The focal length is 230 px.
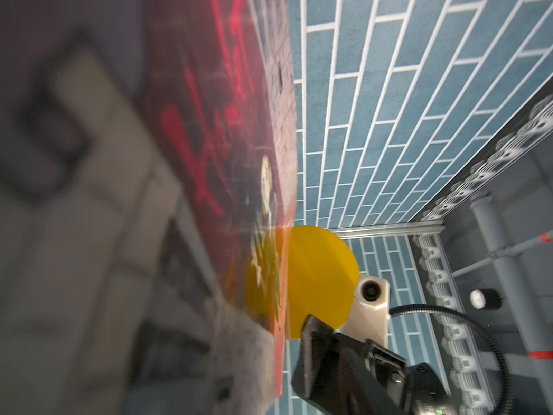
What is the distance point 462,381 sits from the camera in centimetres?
61.7

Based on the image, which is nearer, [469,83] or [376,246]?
[469,83]

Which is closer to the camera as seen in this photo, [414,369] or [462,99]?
[414,369]

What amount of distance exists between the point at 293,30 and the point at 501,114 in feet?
1.29

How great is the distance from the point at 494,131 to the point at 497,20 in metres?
0.22

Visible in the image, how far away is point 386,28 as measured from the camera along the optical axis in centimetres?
28.5

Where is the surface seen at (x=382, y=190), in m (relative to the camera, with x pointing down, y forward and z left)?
(-0.039, 0.606, -0.276)

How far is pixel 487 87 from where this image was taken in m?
0.36

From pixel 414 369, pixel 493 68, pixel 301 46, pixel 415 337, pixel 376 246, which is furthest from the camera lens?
pixel 376 246

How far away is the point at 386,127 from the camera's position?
41.6 cm

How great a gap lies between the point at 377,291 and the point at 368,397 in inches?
7.49

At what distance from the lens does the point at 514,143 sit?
468mm

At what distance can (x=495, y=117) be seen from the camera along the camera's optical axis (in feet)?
1.34

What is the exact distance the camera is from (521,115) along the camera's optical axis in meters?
0.41

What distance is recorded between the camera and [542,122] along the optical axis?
42.3cm

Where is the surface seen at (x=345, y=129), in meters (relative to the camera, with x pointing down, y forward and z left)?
(-0.126, 0.416, -0.121)

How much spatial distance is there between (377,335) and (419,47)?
0.33m

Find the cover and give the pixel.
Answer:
(227, 144)
